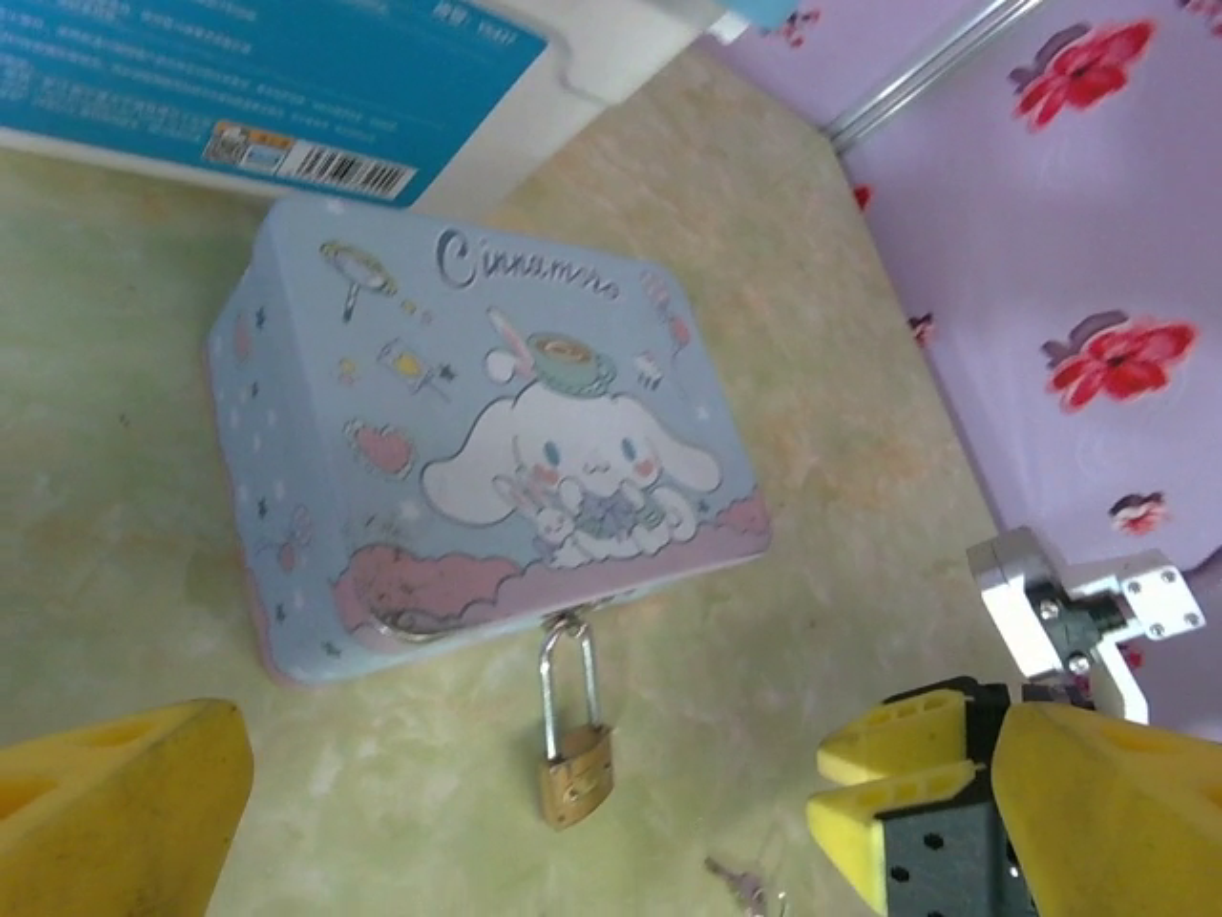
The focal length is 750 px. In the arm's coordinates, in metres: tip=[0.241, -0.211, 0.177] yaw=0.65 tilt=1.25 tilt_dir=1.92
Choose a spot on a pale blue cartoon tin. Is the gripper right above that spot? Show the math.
Pale blue cartoon tin: at (478, 425)
Where the gripper would land: (211, 835)
Offset right in the image ≈ 0.018 m
Offset up in the image ≈ 0.102 m
Image right, in the arm's axes = (cos(yaw), sin(yaw)) = (cos(0.65), sin(0.65)) = (0.796, 0.605)
Image up, in the arm's axes = (-sin(yaw), cos(yaw)) = (-0.605, 0.796)
Move = offset right × image right + offset up × image up = 0.018 × (0.796, 0.605) + 0.102 × (-0.605, 0.796) = (-0.047, 0.092) m
New position = tip + move = (0.241, -0.211) + (-0.047, 0.092) = (0.194, -0.119) m
Length of the move = √((-0.047)² + 0.092²) = 0.103 m
Lined up (within 0.02 m)? 0.103 ≥ 0.02, so no
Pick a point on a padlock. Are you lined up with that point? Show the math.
Padlock: at (575, 772)
Where the gripper would land: (211, 835)
Offset right in the image ≈ 0.104 m
Offset up in the image ≈ 0.030 m
Image right, in the arm's axes = (cos(yaw), sin(yaw)) = (cos(0.65), sin(0.65)) = (0.796, 0.605)
Image up, in the arm's axes = (-sin(yaw), cos(yaw)) = (-0.605, 0.796)
Move = offset right × image right + offset up × image up = 0.104 × (0.796, 0.605) + 0.030 × (-0.605, 0.796) = (0.065, 0.087) m
New position = tip + move = (0.241, -0.211) + (0.065, 0.087) = (0.306, -0.124) m
Length of the move = √(0.065² + 0.087²) = 0.109 m
Lined up (within 0.02 m)? 0.109 ≥ 0.02, so no
